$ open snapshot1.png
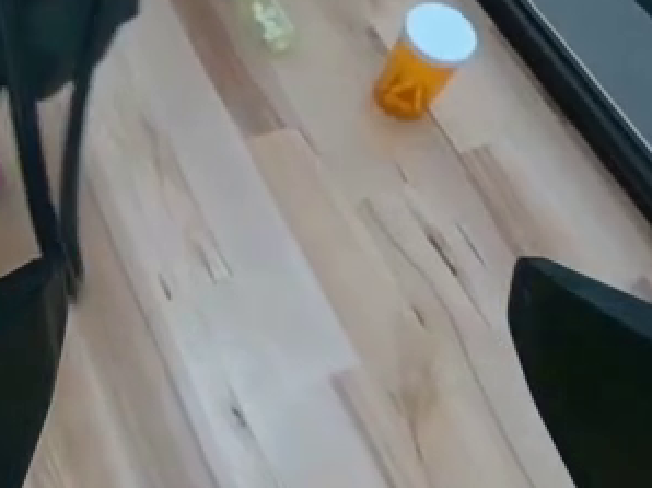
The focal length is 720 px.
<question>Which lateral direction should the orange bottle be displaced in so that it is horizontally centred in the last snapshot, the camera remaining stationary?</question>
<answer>left</answer>
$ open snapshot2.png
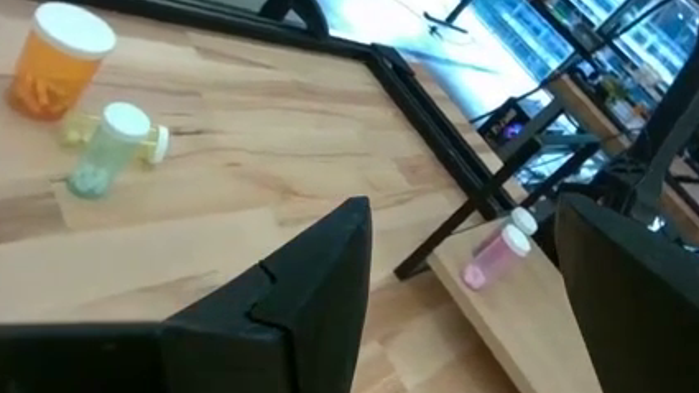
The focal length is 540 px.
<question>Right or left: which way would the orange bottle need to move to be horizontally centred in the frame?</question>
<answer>right</answer>
